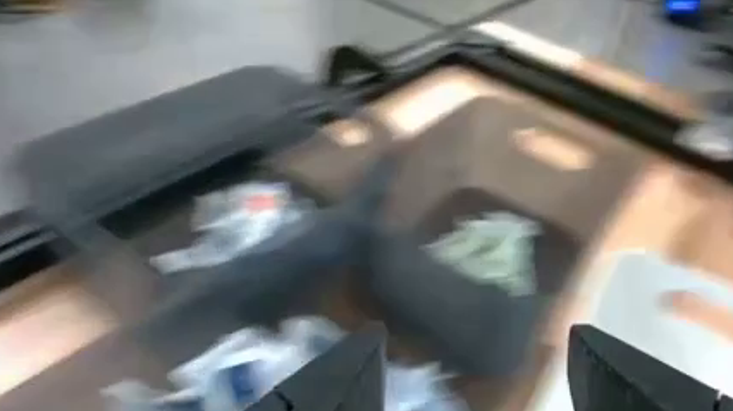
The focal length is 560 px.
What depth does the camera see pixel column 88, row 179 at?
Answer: about 360 mm
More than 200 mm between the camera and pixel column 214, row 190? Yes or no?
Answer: yes
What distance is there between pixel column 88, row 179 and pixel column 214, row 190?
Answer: about 91 mm
